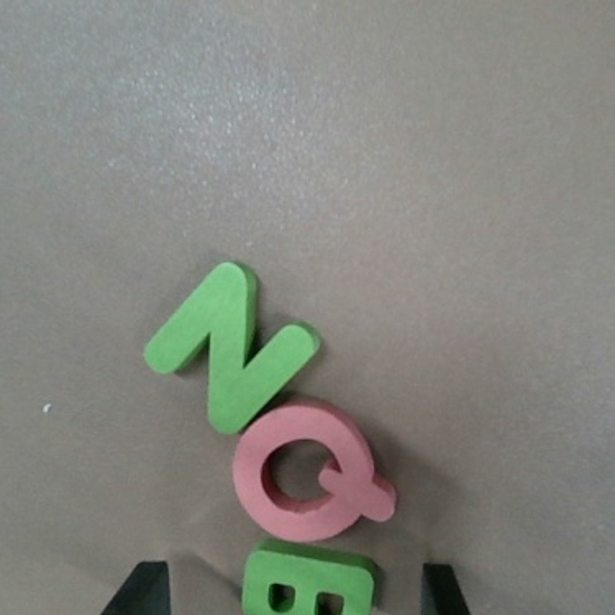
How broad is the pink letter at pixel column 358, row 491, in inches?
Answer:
~1.3 inches
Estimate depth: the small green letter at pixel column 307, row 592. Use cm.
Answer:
~15.2 centimetres
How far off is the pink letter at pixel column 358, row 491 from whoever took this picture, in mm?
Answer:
~147 millimetres
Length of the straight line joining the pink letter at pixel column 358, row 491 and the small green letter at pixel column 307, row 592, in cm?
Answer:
~2.9 centimetres
